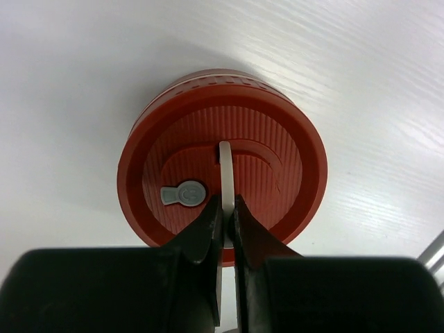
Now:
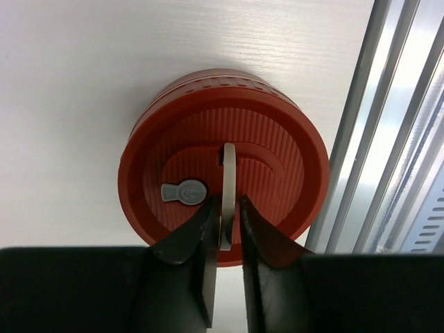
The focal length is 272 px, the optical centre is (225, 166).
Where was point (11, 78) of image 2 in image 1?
[296, 43]
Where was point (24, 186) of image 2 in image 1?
hidden
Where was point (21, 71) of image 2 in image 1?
[309, 40]
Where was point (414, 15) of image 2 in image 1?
out of view
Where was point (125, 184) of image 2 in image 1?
moved
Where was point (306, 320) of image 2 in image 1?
on the gripper
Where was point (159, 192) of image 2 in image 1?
moved
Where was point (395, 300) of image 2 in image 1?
on the gripper
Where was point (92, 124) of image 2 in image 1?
[329, 107]
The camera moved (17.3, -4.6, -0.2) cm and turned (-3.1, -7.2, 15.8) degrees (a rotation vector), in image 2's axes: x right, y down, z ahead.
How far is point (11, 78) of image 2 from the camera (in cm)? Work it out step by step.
Same point in image 1: (296, 43)
Lens distortion: small
With the camera's turn undone = (296, 43) rotated by (3.1, 7.2, -15.8) degrees = (295, 0)
Parallax in x = 295 − 11 = 284 px
Pixels from centre = 295 − 225 = 70 px
Depth = (focal length × move right − pixels from centre × move ahead) / parallax = (272 × 17.3 − 70 × (-0.2)) / 284 = (4705.6 − (-14)) / 284 = 4719.6 / 284 = 16.6 cm
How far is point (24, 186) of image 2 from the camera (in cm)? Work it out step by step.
Same point in image 1: hidden, so can't triangulate
Depth ≈ 20.1 cm
